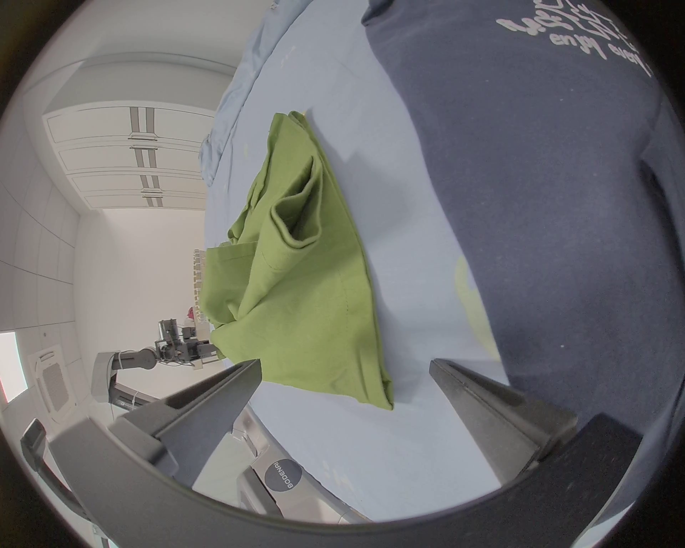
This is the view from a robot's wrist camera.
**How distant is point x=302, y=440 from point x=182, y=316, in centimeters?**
Roughly 356 centimeters.

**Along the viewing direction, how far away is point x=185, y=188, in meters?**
Roughly 1.43 meters.

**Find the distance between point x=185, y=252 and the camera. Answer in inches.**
Roughly 90 inches.

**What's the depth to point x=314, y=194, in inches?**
Roughly 4 inches.

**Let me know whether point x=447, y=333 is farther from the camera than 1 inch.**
Yes.

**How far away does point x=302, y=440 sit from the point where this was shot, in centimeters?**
Roughly 18 centimeters.

